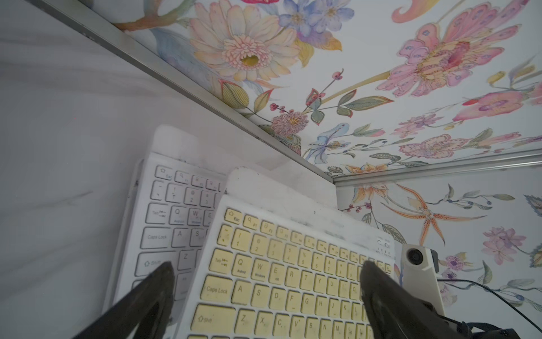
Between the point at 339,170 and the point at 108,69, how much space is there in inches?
27.48

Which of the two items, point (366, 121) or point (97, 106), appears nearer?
point (97, 106)

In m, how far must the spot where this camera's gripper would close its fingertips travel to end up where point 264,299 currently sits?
0.071

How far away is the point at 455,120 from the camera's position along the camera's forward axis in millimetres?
405

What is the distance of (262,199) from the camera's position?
6.55 inches

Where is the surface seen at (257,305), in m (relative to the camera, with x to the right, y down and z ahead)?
(-0.008, 0.100, 0.143)

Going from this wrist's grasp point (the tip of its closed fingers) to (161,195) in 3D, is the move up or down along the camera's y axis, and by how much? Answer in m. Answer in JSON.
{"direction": "up", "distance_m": 0.028}

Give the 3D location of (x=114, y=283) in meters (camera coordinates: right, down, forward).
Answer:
(-0.114, 0.081, 0.139)

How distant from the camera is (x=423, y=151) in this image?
547 mm

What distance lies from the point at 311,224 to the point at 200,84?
9.70 inches

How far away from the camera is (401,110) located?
1.247 feet

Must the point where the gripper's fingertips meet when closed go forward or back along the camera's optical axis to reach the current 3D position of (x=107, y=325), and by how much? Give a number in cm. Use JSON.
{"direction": "back", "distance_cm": 3.6}

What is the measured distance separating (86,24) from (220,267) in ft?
0.795

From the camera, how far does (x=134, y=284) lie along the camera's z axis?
128 mm

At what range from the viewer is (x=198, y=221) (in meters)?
0.174

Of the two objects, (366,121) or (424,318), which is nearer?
(424,318)

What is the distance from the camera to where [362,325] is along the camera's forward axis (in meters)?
0.200

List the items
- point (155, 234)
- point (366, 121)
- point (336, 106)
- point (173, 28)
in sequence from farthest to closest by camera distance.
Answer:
1. point (366, 121)
2. point (336, 106)
3. point (173, 28)
4. point (155, 234)

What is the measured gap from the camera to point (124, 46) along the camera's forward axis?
20.5 cm

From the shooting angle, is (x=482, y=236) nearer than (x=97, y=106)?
No

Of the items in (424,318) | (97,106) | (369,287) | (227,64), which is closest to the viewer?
(424,318)

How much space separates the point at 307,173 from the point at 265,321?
409mm

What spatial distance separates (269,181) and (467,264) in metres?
0.730

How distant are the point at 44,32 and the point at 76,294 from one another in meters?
0.185

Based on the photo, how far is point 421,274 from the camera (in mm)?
272

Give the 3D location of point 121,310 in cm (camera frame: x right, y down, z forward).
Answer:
(-5.1, 4.7, 6.5)

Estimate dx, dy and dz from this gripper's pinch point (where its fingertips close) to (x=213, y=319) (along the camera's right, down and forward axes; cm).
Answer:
(-3.6, 4.4, 2.9)
